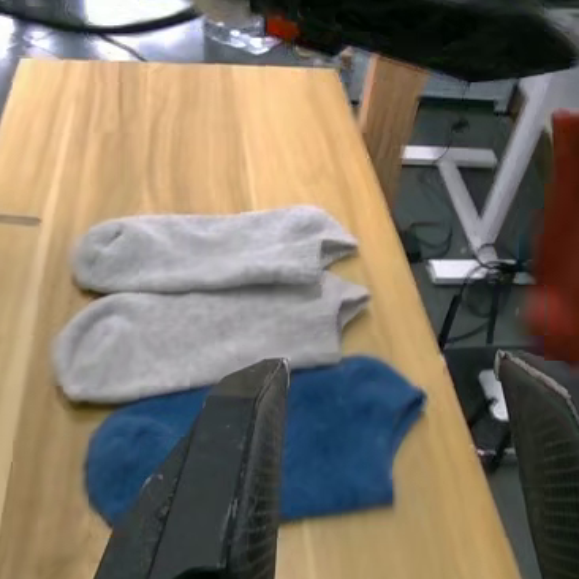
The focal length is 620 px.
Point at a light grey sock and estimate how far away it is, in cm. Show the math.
Position in the image: (140, 253)
Endpoints: (74, 259), (355, 242)
Size in pixels = √((355 − 74)² + (259 − 242)²) = 282 px
Physical size ≈ 19.0 cm
Distance from the camera = focal length × physical size ÷ size in pixels = 620 × 19.0 ÷ 282 = 41.8 cm
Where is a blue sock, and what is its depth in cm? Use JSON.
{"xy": [353, 408], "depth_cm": 35.5}
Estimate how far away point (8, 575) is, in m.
0.275
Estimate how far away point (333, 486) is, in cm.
32.6
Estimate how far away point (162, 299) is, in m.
0.388
